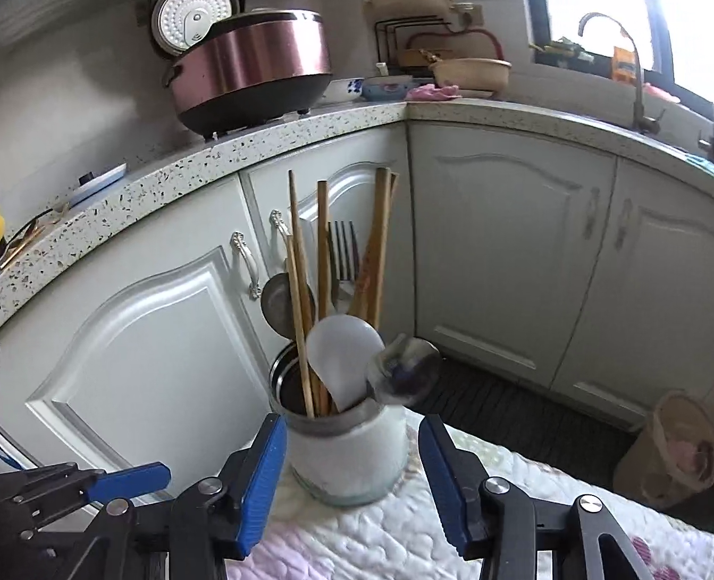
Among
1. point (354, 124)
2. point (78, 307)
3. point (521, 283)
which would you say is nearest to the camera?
point (78, 307)

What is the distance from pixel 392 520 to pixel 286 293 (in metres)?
0.200

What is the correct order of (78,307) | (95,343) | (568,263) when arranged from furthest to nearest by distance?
(568,263), (95,343), (78,307)

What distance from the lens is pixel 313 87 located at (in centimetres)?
50.2

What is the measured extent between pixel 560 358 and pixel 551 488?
0.636m

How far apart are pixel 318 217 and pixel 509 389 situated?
0.887m

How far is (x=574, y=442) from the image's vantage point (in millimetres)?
691

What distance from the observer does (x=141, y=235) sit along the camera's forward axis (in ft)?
1.000

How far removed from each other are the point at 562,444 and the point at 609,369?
9.59 inches

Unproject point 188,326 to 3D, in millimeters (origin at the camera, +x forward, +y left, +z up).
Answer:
(387, 220, -41)

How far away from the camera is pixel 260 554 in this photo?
19.6cm

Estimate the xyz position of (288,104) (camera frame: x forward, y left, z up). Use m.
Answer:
(0.504, 0.115, 0.332)

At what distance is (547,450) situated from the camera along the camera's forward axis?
692mm

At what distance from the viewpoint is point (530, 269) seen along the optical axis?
0.681 metres

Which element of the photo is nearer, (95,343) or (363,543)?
(363,543)

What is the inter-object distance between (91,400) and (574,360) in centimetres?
98.2

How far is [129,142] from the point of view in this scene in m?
0.581

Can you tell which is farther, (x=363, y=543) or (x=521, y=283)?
(x=521, y=283)

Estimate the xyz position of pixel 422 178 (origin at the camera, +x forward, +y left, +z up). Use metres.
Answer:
(0.734, -0.154, 0.265)

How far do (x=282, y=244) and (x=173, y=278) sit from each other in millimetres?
180

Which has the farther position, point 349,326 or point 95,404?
point 95,404

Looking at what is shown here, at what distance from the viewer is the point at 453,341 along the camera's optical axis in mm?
953

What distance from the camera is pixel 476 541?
0.179 feet
